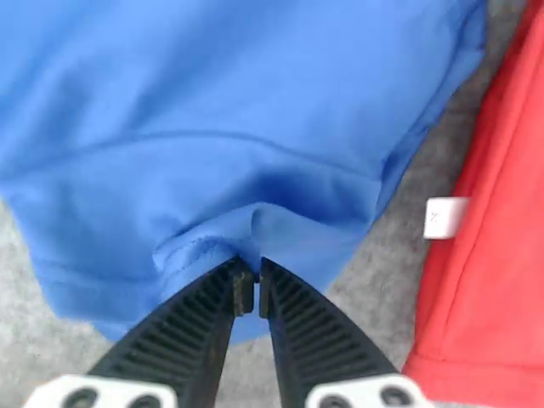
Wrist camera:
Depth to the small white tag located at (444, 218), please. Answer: 143mm
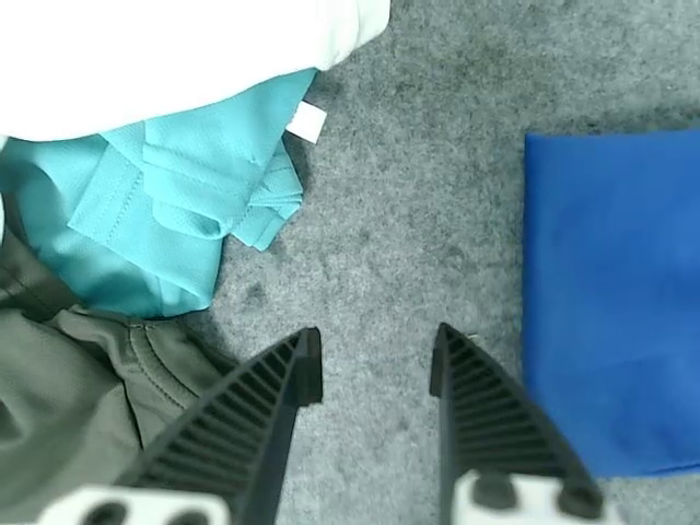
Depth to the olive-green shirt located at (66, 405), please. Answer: 202mm
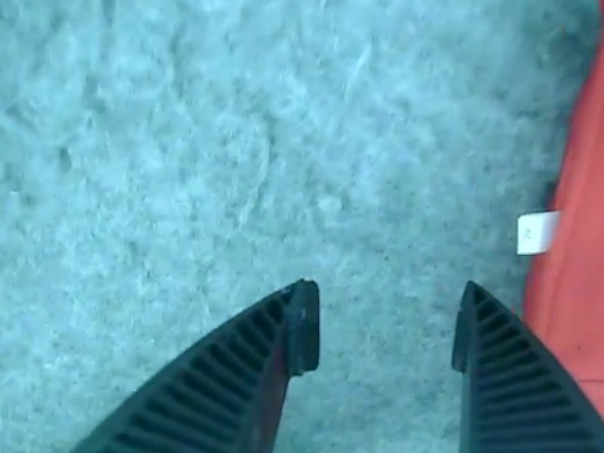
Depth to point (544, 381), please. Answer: 95mm
